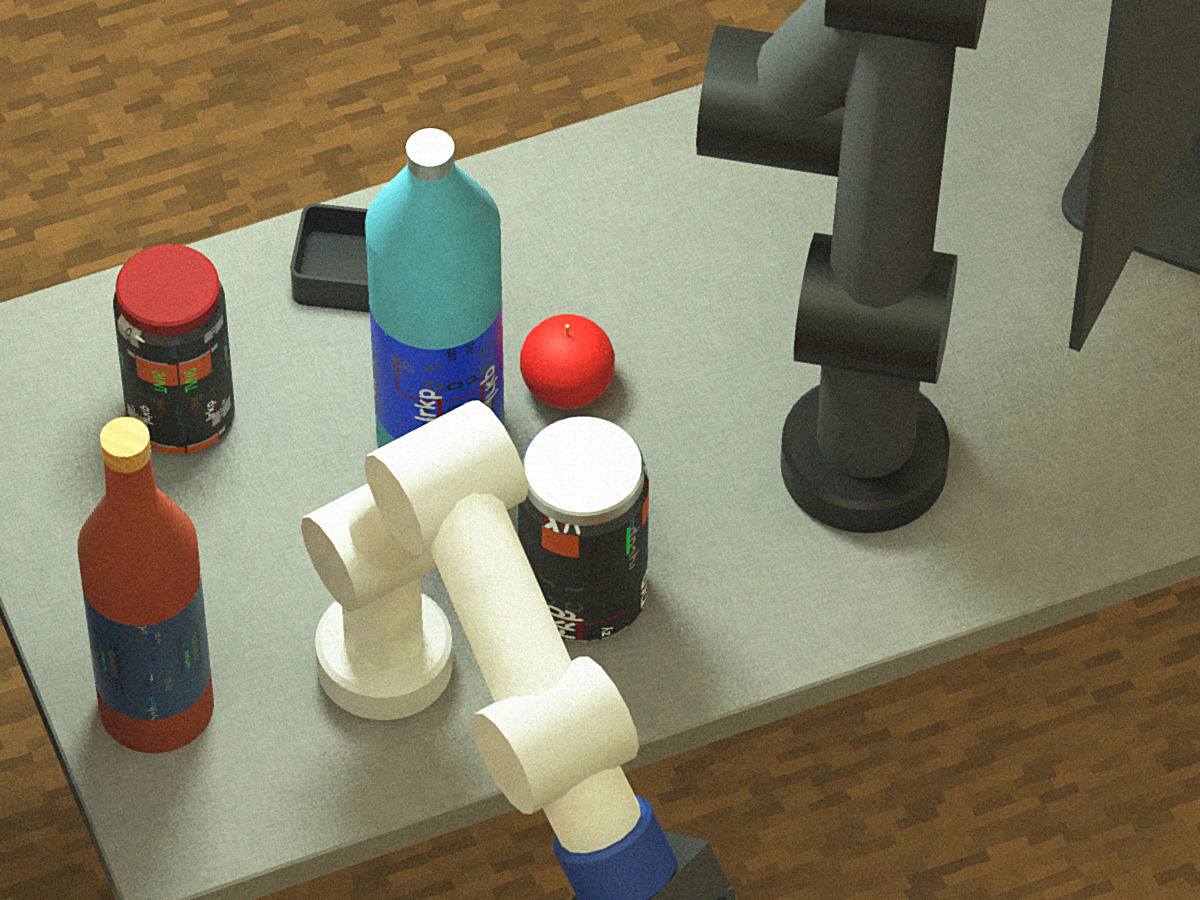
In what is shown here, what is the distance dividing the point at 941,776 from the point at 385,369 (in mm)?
838

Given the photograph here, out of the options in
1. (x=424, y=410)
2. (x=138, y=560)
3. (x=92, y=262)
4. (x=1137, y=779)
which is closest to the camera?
(x=138, y=560)

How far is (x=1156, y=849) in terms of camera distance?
412.6cm

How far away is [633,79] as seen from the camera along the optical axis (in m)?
4.583

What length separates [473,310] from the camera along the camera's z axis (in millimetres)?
3441

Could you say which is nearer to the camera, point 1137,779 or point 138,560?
point 138,560

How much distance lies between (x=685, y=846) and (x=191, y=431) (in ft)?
1.804

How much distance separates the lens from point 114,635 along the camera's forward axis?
11.006 ft

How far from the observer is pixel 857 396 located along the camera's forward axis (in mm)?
3478

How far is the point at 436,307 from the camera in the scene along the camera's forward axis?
3425 millimetres

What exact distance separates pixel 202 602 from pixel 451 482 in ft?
0.926

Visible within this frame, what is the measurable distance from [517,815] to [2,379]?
0.698 metres

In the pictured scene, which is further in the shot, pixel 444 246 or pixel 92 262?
pixel 92 262

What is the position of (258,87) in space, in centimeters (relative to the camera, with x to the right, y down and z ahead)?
(-29.6, -31.4, 457.6)

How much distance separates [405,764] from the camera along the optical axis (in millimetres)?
3456

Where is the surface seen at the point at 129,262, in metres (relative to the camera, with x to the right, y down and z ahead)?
(-0.313, -0.125, 3.512)

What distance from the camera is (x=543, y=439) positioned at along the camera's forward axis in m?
3.427
